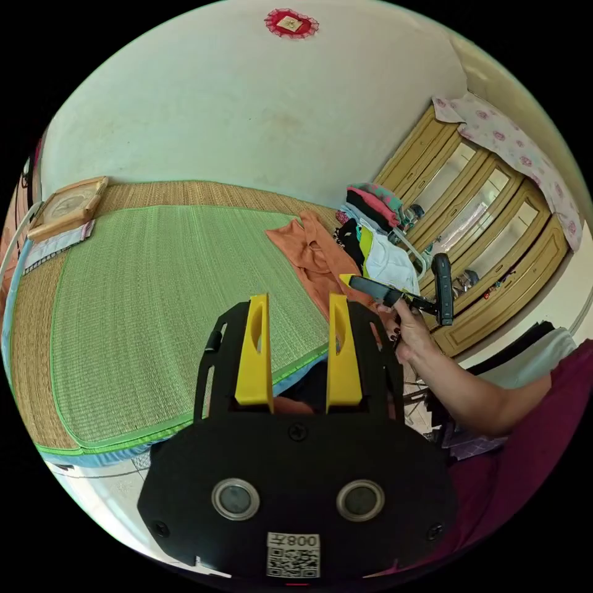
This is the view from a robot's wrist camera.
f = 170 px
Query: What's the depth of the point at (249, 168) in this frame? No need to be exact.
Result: Approximately 80 cm.
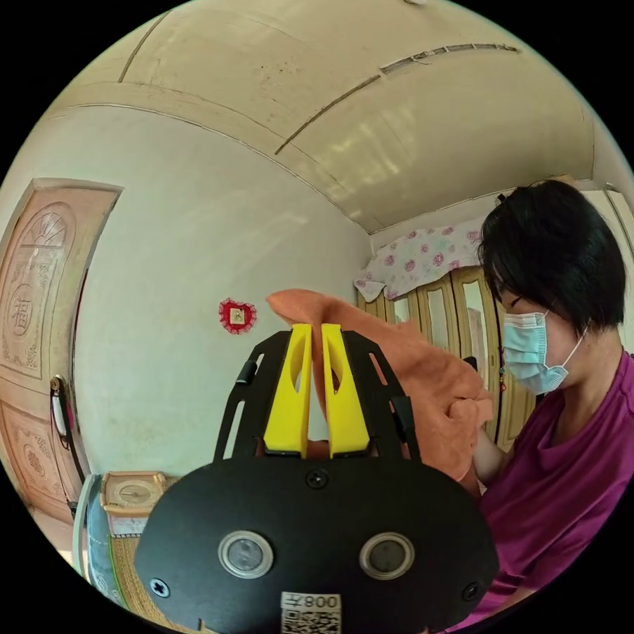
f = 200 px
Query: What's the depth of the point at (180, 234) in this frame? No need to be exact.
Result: Approximately 112 cm.
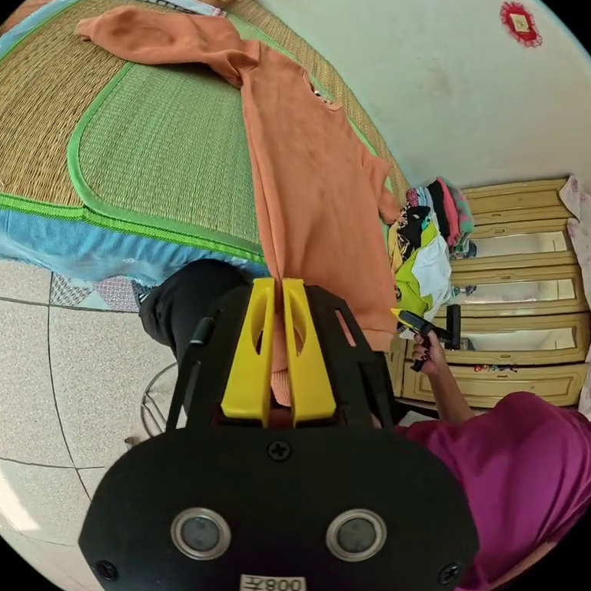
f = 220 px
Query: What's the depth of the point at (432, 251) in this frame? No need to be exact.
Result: Approximately 83 cm.
